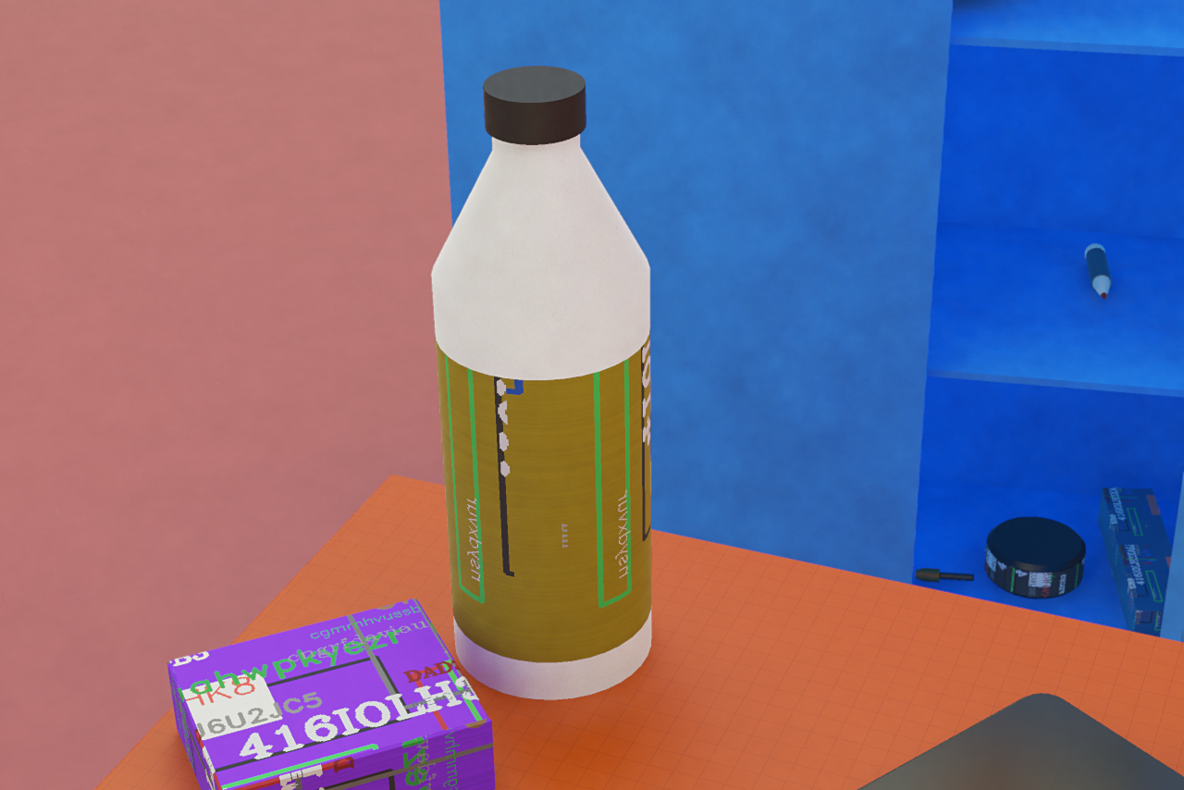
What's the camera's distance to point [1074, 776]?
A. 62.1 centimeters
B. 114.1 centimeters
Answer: A
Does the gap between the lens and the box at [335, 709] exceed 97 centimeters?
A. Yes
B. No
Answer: B
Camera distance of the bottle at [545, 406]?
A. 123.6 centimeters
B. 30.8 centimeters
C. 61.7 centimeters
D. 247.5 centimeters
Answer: C
